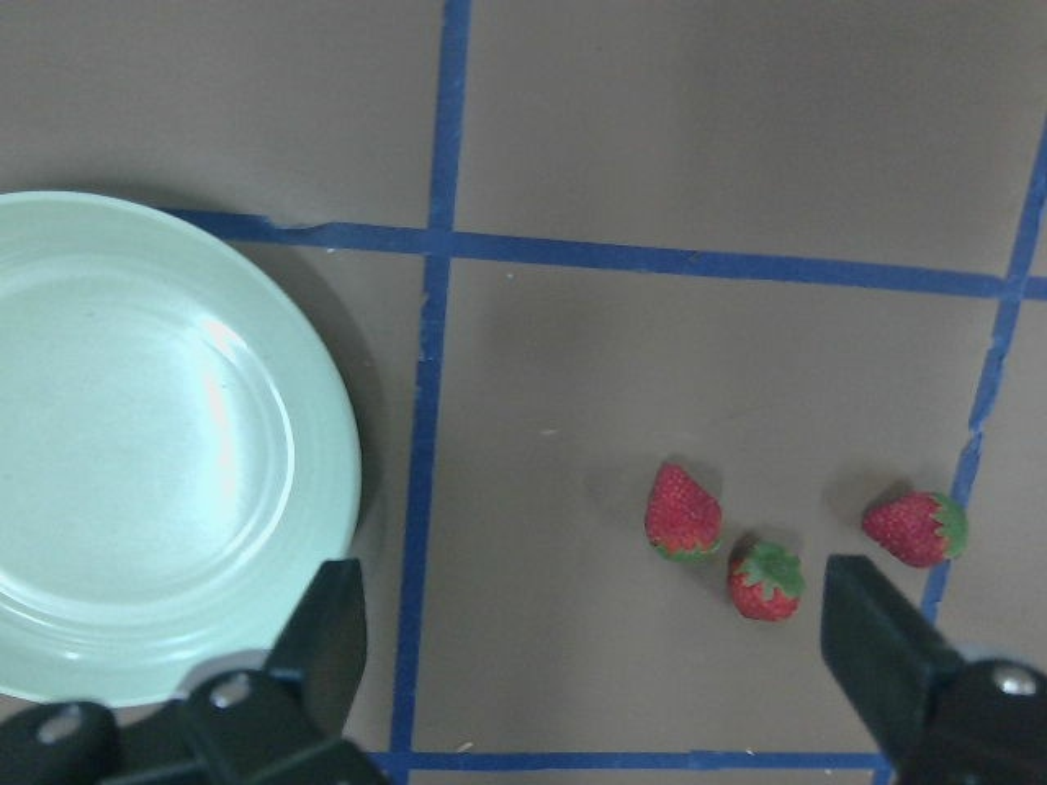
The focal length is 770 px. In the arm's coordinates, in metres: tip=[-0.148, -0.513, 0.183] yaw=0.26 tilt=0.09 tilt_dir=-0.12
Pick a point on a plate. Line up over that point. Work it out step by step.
Plate: at (180, 448)
Going straight down, the gripper lands at: (541, 395)
Offset right in the image: about -0.139 m
Offset up in the image: about -0.014 m
Image right, in the arm's axes = (cos(yaw), sin(yaw)) = (cos(0.26), sin(0.26)) = (0.966, 0.257)
Image up, in the arm's axes = (-sin(yaw), cos(yaw)) = (-0.257, 0.966)
Move = offset right * image right + offset up * image up = -0.139 * (0.966, 0.257) + (-0.014) * (-0.257, 0.966) = (-0.131, -0.049) m
Goal = tip + move = (-0.148, -0.513) + (-0.131, -0.049) = (-0.279, -0.562) m
Length of the move = sqrt((-0.131)^2 + (-0.049)^2) = 0.140 m
Lined up before the move (within 0.02 m)? 0.140 >= 0.02, so no
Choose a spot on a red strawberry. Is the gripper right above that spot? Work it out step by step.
Red strawberry: at (681, 524)
Going straight down, the gripper lands at: (541, 395)
Offset right in the image: about 0.053 m
Offset up in the image: about -0.048 m
Image right, in the arm's axes = (cos(yaw), sin(yaw)) = (cos(0.26), sin(0.26)) = (0.966, 0.257)
Image up, in the arm's axes = (-sin(yaw), cos(yaw)) = (-0.257, 0.966)
Move = offset right * image right + offset up * image up = 0.053 * (0.966, 0.257) + (-0.048) * (-0.257, 0.966) = (0.064, -0.033) m
Goal = tip + move = (-0.148, -0.513) + (0.064, -0.033) = (-0.084, -0.546) m
Length of the move = sqrt(0.064^2 + (-0.033)^2) = 0.072 m
Lined up (within 0.02 m)? 0.072 >= 0.02, so no
